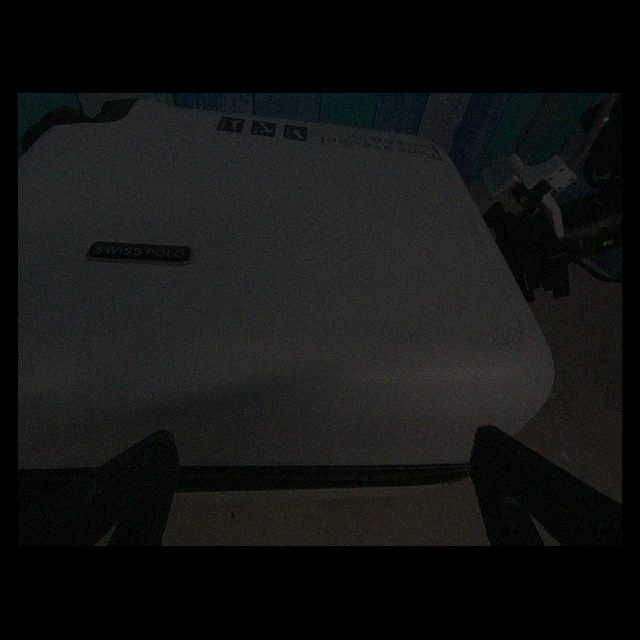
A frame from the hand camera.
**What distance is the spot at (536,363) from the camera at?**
20.0 cm.

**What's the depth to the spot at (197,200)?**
23.5 cm.

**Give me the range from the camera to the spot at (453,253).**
24.1 cm.

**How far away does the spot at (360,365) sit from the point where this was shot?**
18.0 cm.

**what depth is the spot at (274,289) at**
19.8 cm.

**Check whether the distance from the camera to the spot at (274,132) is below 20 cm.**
No.

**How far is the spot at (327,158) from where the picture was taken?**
29.6 cm.

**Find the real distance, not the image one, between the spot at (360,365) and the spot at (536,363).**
10.1 cm.

